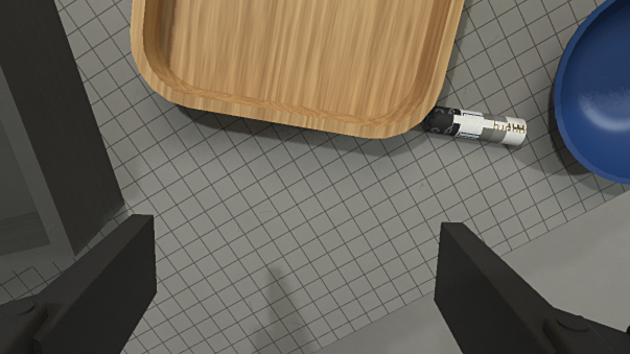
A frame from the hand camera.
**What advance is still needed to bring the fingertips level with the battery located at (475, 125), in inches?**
~4.7 in

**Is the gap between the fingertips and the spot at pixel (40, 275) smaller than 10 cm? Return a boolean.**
false

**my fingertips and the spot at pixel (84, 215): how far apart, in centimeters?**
~13.1 cm

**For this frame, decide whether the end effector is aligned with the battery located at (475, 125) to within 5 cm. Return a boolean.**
false

